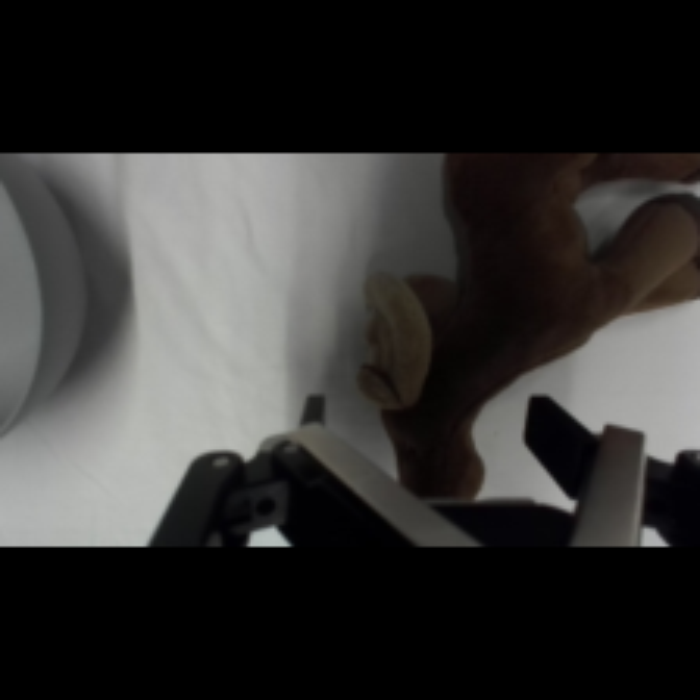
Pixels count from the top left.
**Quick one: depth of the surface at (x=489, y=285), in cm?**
16.2 centimeters

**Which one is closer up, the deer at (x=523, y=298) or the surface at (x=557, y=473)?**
The surface at (x=557, y=473)

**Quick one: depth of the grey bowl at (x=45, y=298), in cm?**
14.8 centimeters

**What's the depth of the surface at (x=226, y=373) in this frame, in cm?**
21.3 centimeters

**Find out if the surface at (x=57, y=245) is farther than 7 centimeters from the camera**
Yes

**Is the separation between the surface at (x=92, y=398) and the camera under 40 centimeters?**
Yes

